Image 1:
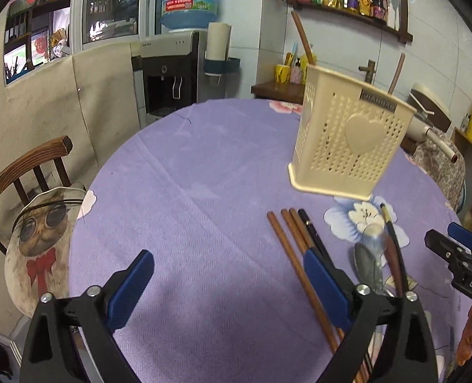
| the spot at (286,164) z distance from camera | 12in |
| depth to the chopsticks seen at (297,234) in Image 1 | 8in |
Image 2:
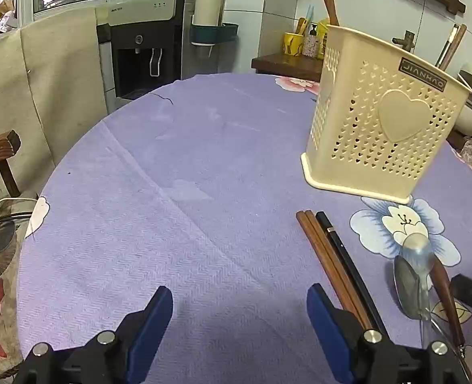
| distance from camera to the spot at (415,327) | 5in |
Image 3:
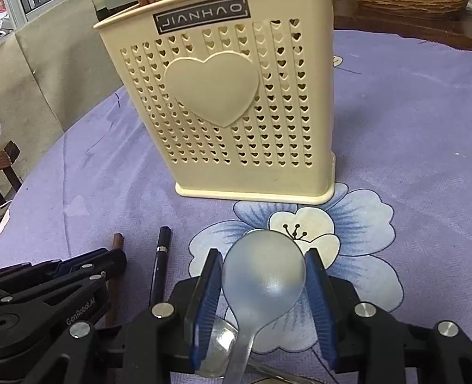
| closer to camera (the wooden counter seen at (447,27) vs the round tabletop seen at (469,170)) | the round tabletop |
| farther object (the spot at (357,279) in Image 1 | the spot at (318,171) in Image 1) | the spot at (318,171) in Image 1 |
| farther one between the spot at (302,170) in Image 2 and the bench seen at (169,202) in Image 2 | the spot at (302,170) in Image 2 |
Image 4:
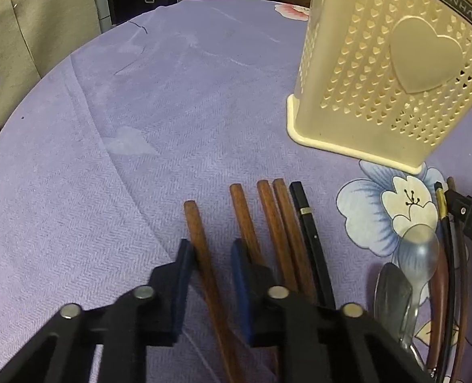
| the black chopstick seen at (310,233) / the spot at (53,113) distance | 10in |
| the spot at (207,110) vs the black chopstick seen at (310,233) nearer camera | the black chopstick seen at (310,233) |
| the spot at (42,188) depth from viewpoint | 5in |
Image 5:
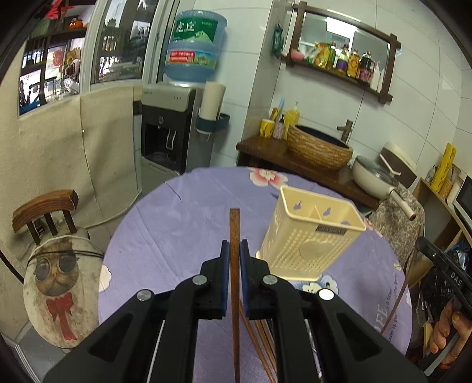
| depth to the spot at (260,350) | 8in |
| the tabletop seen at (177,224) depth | 15in |
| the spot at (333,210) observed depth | 11in |
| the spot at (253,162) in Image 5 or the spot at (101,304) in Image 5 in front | the spot at (101,304) in Image 5 |
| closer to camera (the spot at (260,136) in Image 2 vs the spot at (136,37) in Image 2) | the spot at (260,136) in Image 2 |
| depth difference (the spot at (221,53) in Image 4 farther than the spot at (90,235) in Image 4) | 5in |
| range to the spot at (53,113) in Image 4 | 7in |
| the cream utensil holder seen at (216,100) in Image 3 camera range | 6in |
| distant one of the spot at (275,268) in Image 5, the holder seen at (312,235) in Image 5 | the spot at (275,268) in Image 5 |
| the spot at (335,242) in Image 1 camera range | 8in |
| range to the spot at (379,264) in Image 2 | 7in |
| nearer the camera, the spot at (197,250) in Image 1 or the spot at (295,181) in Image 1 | the spot at (197,250) in Image 1 |
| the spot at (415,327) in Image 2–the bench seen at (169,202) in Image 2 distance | 9in |
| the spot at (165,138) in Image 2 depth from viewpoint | 11in |
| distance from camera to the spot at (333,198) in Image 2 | 9in |
